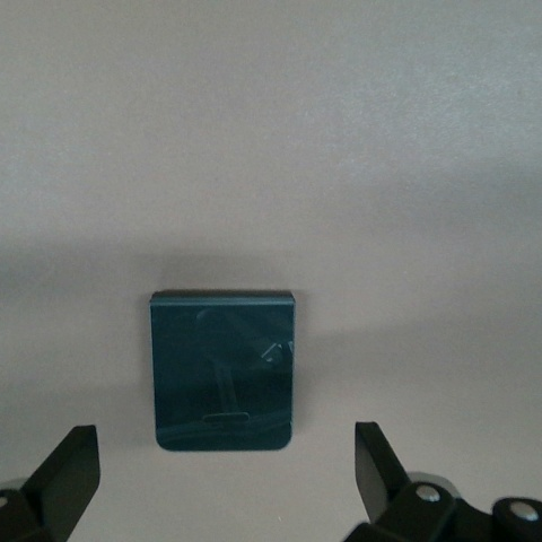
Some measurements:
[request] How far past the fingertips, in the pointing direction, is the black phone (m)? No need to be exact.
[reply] 0.05 meters ahead.
